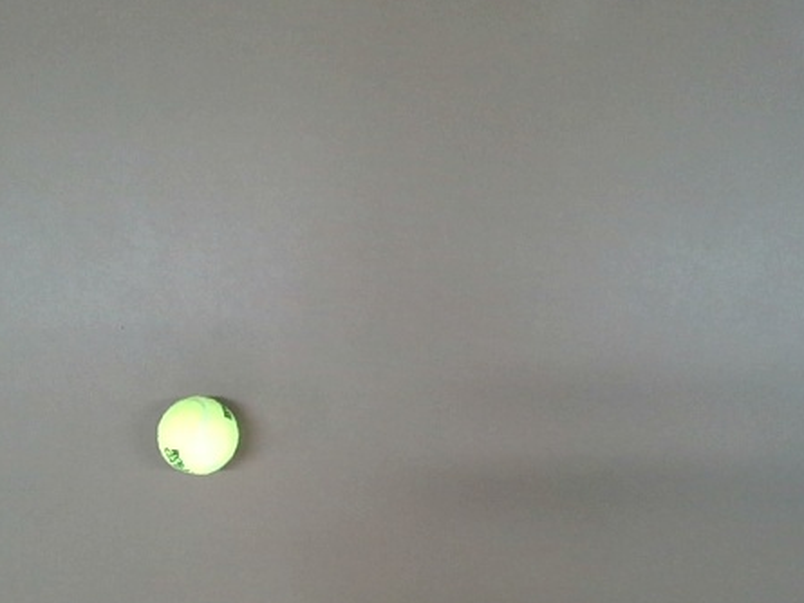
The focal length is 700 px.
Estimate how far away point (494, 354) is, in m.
0.64
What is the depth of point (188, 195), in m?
0.62
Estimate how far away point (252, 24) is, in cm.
60.7
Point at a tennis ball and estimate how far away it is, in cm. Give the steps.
Pixel: (199, 436)
Endpoints: (158, 435), (237, 435)
Apparent size = 237 - 158 = 79 px
Actual size: about 6.7 cm
Depth = focal length * actual size / apparent size = 700 * 6.7 / 79 = 59.4 cm
